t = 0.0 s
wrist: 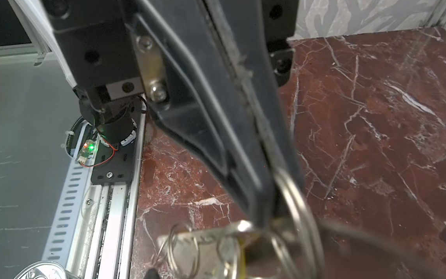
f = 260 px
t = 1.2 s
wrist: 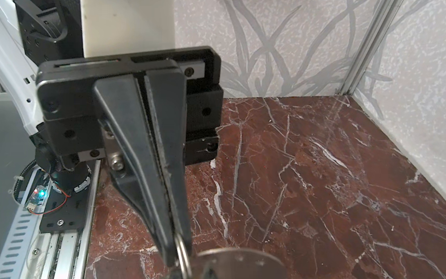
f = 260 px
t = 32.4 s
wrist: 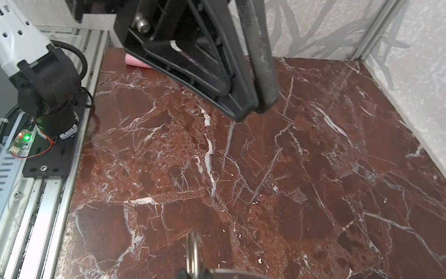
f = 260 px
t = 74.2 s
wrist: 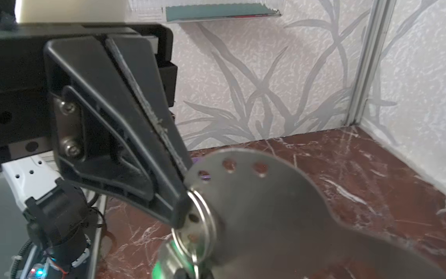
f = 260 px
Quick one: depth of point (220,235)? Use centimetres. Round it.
9 cm
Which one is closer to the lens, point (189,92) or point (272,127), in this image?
Point (189,92)
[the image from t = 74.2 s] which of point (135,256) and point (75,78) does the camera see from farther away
Point (135,256)
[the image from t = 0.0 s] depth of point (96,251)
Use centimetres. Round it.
37 cm
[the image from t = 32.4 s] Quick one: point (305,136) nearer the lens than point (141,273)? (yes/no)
No
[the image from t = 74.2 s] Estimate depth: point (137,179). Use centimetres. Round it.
10 cm
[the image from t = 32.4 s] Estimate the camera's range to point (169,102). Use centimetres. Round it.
56 cm
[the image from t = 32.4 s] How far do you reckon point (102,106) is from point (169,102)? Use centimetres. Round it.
14 cm
